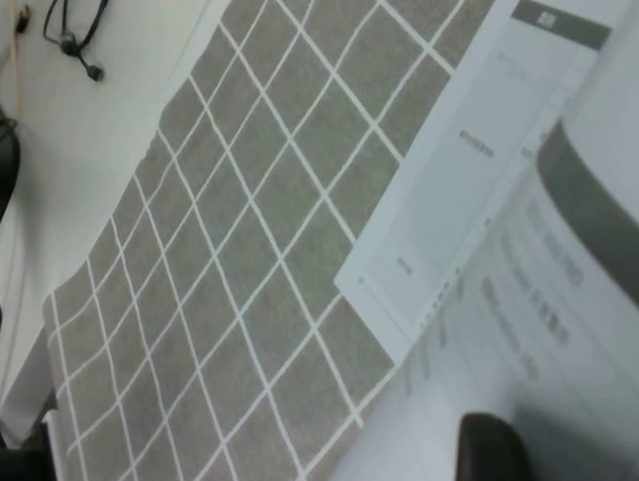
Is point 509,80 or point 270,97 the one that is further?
point 270,97

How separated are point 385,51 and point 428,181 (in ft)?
0.264

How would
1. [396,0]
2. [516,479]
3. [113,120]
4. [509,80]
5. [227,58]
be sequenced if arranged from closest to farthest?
[516,479]
[509,80]
[396,0]
[227,58]
[113,120]

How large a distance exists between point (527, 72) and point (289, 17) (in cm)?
18.8

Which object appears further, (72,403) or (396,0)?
(72,403)

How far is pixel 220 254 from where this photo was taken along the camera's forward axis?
0.430 meters

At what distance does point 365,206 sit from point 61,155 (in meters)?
0.413

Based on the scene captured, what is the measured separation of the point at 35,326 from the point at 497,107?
462mm

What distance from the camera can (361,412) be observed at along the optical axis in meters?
0.312

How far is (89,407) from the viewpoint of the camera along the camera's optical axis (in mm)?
515

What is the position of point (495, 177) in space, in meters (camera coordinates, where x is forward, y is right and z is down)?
(0.282, 0.062, -0.022)

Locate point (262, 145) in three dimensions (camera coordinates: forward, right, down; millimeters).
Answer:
(423, -31, -51)

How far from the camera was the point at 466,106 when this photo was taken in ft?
0.994

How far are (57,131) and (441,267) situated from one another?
0.499 m

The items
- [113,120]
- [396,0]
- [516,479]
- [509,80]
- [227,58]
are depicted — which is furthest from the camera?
[113,120]

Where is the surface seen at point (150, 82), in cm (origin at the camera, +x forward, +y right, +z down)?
(56.4, -12.0, -11.2)

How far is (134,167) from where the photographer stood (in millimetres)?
550

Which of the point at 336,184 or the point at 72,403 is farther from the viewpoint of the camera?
the point at 72,403

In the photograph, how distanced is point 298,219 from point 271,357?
0.220ft

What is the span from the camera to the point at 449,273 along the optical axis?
289 millimetres

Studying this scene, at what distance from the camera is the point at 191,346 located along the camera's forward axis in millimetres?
430

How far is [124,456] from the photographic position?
459mm

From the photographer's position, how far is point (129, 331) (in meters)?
0.495
